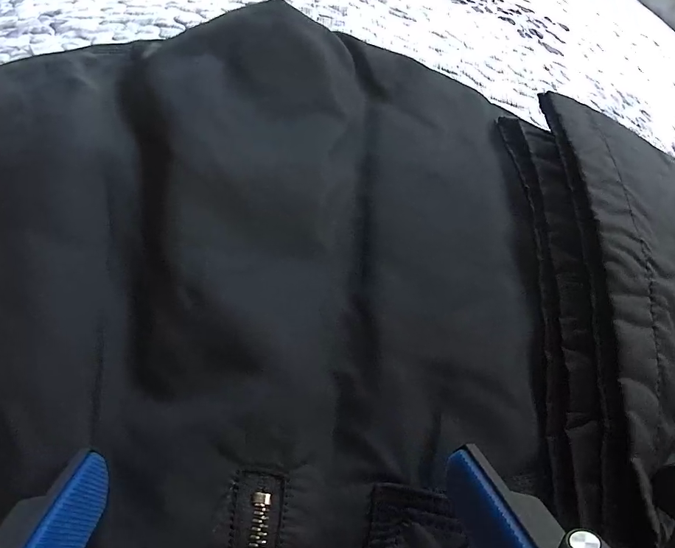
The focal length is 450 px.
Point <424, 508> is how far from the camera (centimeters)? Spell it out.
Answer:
Eleven centimetres
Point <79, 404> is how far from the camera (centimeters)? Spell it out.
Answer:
Ten centimetres
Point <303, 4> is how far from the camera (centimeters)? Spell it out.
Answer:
Thirty-two centimetres
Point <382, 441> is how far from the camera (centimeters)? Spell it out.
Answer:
Twelve centimetres
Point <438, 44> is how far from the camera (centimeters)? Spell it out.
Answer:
Thirty-two centimetres
